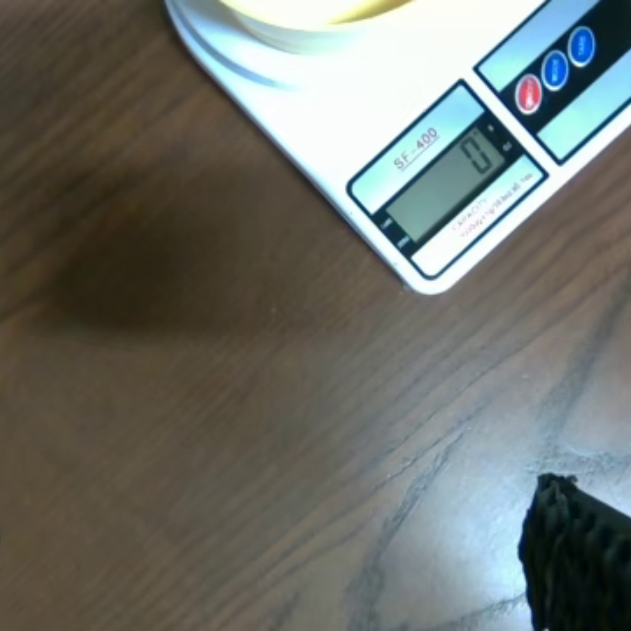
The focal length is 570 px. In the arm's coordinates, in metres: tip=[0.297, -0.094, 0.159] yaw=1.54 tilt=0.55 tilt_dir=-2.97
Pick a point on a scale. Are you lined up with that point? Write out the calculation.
Scale: pixel (442, 121)
Spot straight below the gripper: (303, 419)
Error right in the image ≈ 0.059 m
Error up in the image ≈ 0.127 m
Image right, in the arm's axes = (cos(yaw), sin(yaw)) = (cos(1.54), sin(1.54)) = (0.031, 1.000)
Image up, in the arm's axes = (-sin(yaw), cos(yaw)) = (-1.000, 0.031)
Move = error right · image right + error up · image up = 0.059 · (0.031, 1.000) + 0.127 · (-1.000, 0.031) = (-0.125, 0.063) m
New position = tip + move = (0.297, -0.094) + (-0.125, 0.063) = (0.172, -0.031) m
Length of the move = √((-0.125)² + 0.063²) = 0.140 m
Lined up (within 0.02 m)? 0.140 ≥ 0.02, so no
